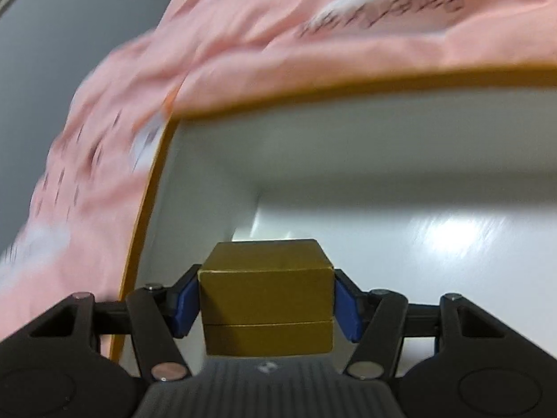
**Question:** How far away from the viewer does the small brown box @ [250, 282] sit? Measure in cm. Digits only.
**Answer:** 12.2

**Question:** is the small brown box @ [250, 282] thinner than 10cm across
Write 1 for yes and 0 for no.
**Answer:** 1

